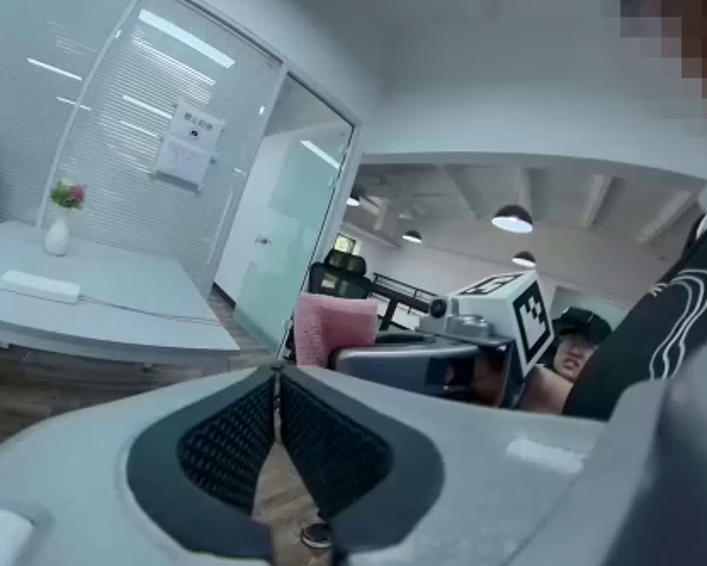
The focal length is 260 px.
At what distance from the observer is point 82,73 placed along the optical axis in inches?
23.12

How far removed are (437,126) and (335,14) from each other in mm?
1541

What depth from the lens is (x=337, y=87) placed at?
2.023 m

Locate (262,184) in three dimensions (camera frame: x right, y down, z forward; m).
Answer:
(-0.888, -0.989, 2.318)

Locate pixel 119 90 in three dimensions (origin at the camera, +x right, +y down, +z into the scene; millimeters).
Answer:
(-1276, -1080, 796)

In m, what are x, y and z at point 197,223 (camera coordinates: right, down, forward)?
(-1.033, -0.384, 1.468)

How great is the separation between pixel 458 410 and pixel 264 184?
2630mm

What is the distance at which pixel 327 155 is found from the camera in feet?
7.683

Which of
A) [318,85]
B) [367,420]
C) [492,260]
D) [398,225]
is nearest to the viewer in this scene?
[367,420]

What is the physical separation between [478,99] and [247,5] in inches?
82.42

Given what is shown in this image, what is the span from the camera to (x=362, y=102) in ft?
7.660

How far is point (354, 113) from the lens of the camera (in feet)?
7.467

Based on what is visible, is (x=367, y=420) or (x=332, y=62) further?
(x=332, y=62)

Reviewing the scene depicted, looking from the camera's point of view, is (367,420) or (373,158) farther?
(373,158)

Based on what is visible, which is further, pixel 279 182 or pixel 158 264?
pixel 279 182

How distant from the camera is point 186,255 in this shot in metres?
1.465

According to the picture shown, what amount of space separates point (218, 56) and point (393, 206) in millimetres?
4027

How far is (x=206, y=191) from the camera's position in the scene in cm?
144.4

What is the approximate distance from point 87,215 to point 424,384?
1.725 meters

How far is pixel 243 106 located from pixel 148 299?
5.000 ft

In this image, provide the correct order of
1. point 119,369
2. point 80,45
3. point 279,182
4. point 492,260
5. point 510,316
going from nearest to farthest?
1. point 510,316
2. point 80,45
3. point 119,369
4. point 279,182
5. point 492,260

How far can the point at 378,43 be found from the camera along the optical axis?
7.435 ft

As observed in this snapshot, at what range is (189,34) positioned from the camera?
95.3 centimetres
